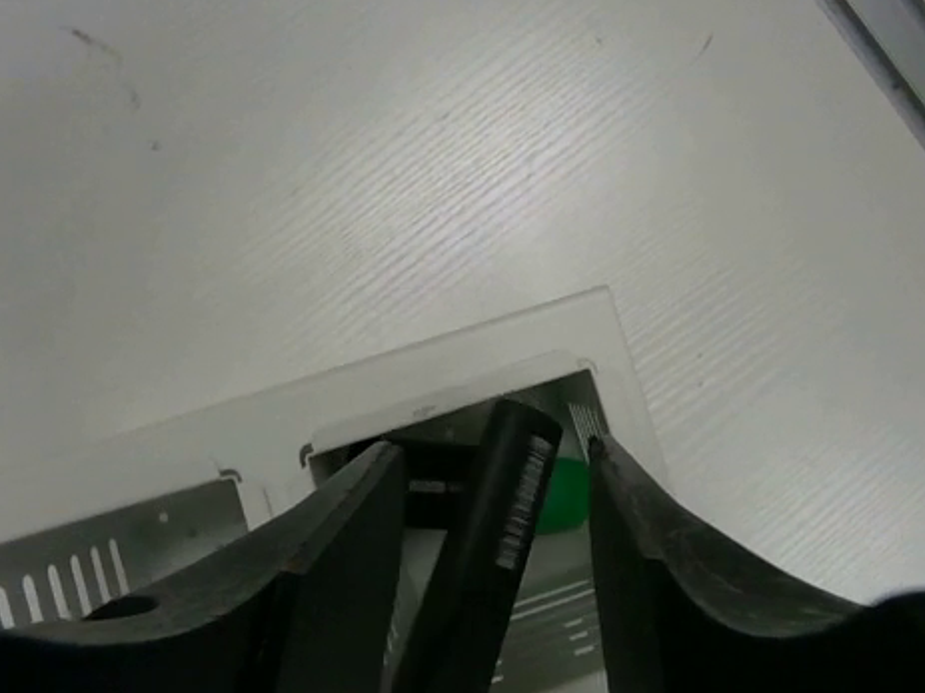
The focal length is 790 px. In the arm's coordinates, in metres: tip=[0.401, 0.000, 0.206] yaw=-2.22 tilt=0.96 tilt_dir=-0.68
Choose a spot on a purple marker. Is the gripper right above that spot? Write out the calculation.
Purple marker: pixel (480, 570)
Where the gripper would land: (497, 451)
Gap right in the image: about -0.004 m
Gap up in the image: about -0.026 m
Image right, in the arm's axes = (cos(yaw), sin(yaw)) = (cos(-2.22), sin(-2.22)) = (-0.605, -0.797)
Image up, in the arm's axes = (-sin(yaw), cos(yaw)) = (0.797, -0.605)
Move = gap right * image right + gap up * image up = -0.004 * (-0.605, -0.797) + (-0.026) * (0.797, -0.605) = (-0.018, 0.019) m
Goal = tip + move = (0.401, 0.000) + (-0.018, 0.019) = (0.383, 0.019) m
Distance to move = sqrt((-0.018)^2 + 0.019^2) = 0.026 m
Lined up (within 0.02 m)? 0.026 >= 0.02, so no
